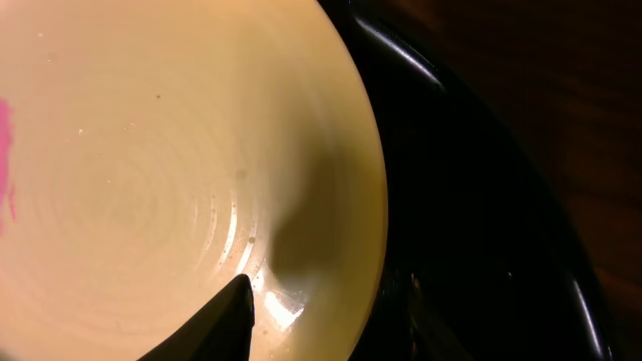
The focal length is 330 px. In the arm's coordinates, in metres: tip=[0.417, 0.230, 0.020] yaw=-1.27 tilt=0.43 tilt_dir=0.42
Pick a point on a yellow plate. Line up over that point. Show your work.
Yellow plate: at (193, 175)
Spot straight below the gripper: (318, 291)
Error right in the picture ≈ -0.046 m
Error up in the picture ≈ 0.035 m
Picture right, in the arm's axes = (cos(yaw), sin(yaw)) = (cos(-1.27), sin(-1.27)) = (0.296, -0.955)
Picture up, in the arm's axes = (-sin(yaw), cos(yaw)) = (0.955, 0.296)
Move = error right × picture right + error up × picture up = -0.046 × (0.296, -0.955) + 0.035 × (0.955, 0.296) = (0.020, 0.054) m
New position = tip + move = (0.417, 0.230) + (0.020, 0.054) = (0.437, 0.284) m
Length of the move = √(0.020² + 0.054²) = 0.058 m
Lined up before the move (within 0.02 m)? 0.058 ≥ 0.02, so no
